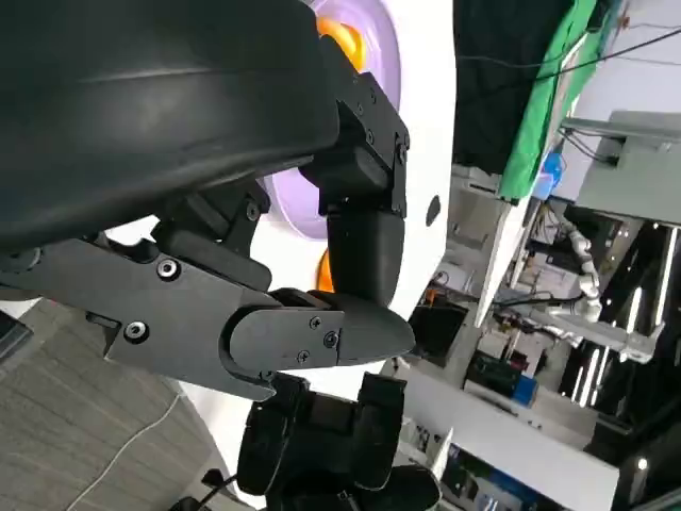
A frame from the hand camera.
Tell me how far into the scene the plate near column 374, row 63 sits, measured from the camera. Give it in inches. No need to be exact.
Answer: Looks like 15 inches.
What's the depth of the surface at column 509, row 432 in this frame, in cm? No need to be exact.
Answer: 270 centimetres, roughly.
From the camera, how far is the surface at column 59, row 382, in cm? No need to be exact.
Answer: That's 104 centimetres.
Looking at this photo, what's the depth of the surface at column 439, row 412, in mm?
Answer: 2919 millimetres, roughly.
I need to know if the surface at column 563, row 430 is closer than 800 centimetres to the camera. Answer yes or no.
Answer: yes
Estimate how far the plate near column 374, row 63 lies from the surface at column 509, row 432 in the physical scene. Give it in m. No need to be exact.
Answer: About 2.87 metres apart.
